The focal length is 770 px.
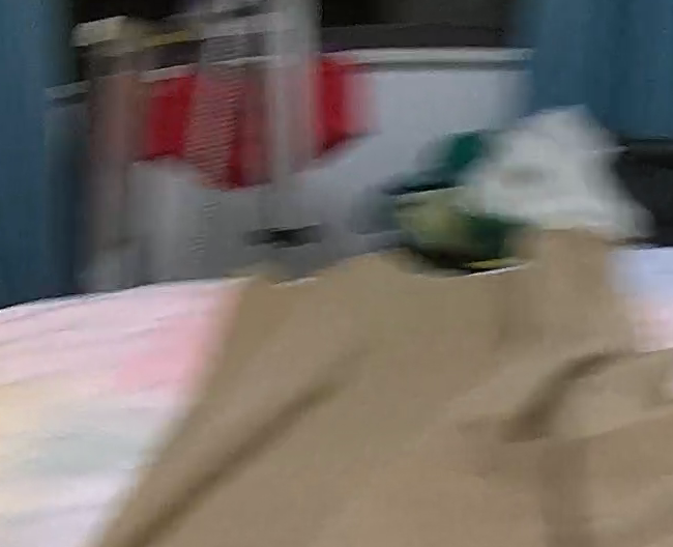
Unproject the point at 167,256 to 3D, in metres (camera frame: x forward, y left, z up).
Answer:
(1.758, 0.389, 0.052)

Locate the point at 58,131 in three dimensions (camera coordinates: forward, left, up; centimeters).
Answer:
(176.5, 67.1, 36.8)

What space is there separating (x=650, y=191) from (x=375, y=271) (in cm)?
87.0

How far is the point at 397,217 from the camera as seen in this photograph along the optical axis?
1538 mm

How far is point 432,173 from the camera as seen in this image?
156.6 cm

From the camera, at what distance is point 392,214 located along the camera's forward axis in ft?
5.103

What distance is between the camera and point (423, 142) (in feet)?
5.839

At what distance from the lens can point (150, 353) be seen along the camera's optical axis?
526mm

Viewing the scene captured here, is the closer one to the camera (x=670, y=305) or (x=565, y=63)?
(x=670, y=305)

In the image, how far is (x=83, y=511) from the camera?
1.164ft

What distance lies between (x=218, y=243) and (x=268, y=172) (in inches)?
21.09

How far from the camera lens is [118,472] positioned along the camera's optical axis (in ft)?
1.278

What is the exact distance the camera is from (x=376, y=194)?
1595 millimetres

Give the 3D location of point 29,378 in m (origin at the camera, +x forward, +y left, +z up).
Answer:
(0.500, 0.212, -0.059)

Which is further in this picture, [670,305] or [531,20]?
[531,20]

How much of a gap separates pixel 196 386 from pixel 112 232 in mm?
777

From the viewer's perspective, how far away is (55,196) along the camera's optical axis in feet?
5.771

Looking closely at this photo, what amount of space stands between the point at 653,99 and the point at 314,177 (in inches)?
31.54

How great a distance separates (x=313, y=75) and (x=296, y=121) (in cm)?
23.5

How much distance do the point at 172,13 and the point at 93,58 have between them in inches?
56.18
